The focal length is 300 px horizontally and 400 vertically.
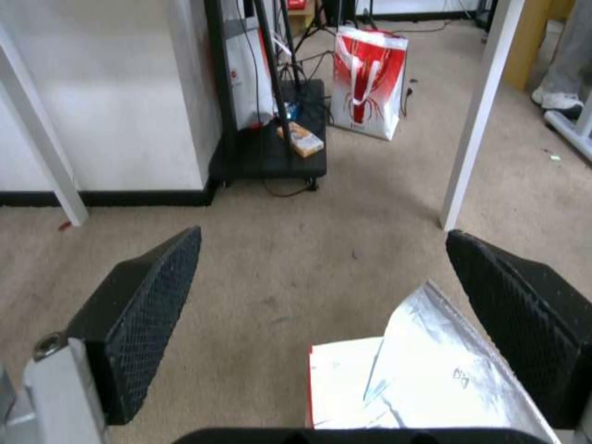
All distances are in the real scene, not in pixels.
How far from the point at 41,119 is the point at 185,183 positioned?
426 millimetres

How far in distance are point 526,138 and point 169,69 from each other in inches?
54.08

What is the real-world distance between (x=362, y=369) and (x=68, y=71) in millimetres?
965

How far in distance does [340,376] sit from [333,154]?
3.066ft

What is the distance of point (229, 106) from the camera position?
973 mm

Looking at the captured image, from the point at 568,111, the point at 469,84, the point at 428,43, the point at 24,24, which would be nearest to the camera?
the point at 24,24

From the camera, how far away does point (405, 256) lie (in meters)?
0.846

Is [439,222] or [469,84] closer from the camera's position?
[439,222]

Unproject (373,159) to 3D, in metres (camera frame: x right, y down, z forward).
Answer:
(0.300, -0.191, 1.173)

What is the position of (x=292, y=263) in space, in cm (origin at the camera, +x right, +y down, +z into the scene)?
(-1.3, 8.5, 84.6)

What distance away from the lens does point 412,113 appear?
4.661 feet

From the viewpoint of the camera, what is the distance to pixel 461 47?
80.25 inches

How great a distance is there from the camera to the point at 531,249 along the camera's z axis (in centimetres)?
82.3

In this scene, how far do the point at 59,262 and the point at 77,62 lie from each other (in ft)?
1.439

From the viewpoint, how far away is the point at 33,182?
101.6 centimetres

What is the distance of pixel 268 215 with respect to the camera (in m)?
0.977

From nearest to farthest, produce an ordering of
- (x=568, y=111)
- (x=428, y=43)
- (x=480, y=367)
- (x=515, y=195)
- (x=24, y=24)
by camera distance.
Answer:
(x=480, y=367) < (x=24, y=24) < (x=515, y=195) < (x=568, y=111) < (x=428, y=43)

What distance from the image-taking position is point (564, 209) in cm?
93.0

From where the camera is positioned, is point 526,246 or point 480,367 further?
point 526,246

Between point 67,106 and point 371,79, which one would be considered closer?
point 67,106

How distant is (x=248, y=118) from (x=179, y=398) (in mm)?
740

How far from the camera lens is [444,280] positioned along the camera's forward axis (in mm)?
779

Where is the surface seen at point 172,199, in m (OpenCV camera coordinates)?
(-0.423, -0.062, 1.010)
